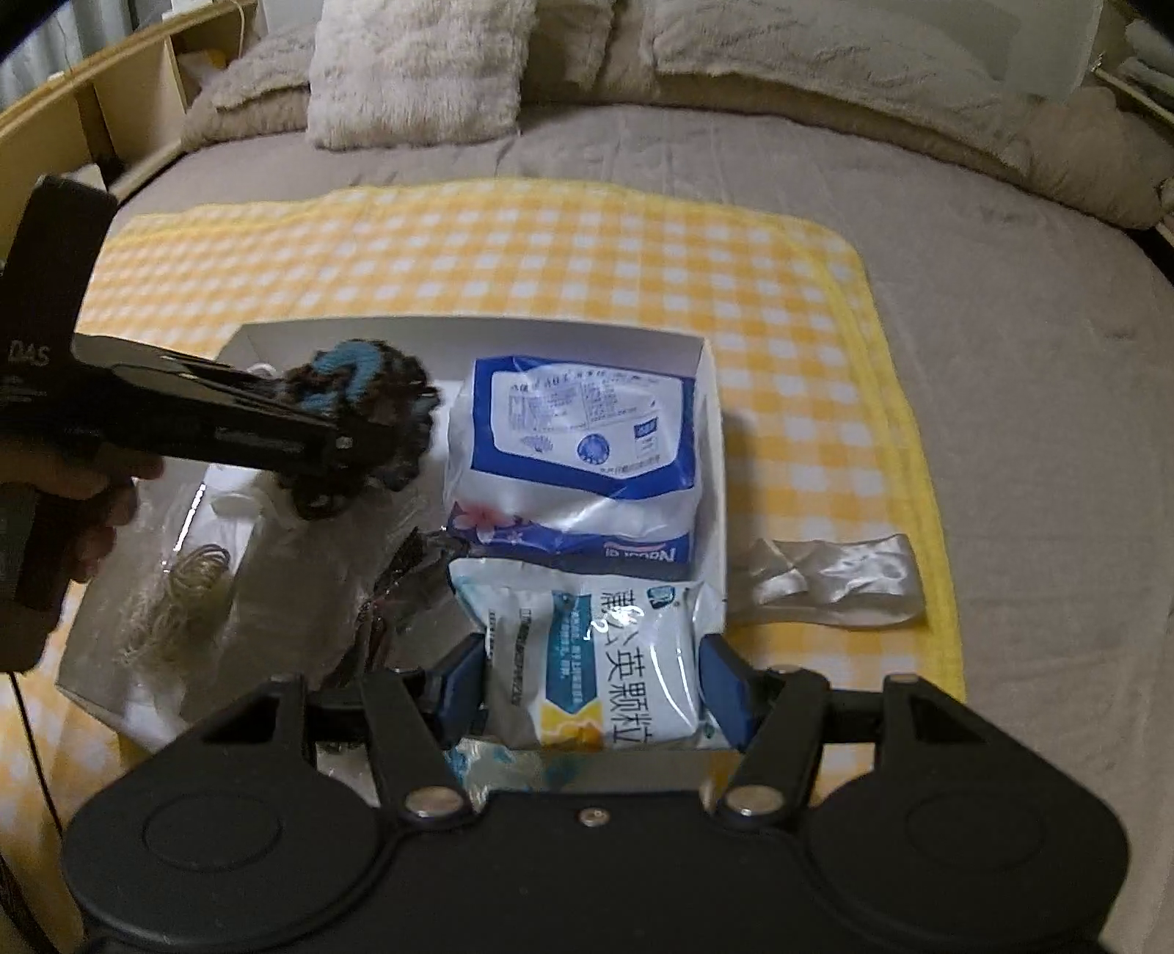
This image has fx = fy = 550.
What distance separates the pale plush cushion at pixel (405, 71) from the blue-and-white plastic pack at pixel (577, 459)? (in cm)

Roughly 65.5 centimeters.

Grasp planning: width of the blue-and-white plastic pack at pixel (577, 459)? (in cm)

Roughly 11.8 centimeters.

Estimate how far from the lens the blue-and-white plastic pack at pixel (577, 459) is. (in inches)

Roughly 9.6 inches.

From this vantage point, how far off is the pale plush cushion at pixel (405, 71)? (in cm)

Roughly 50.6 centimeters.

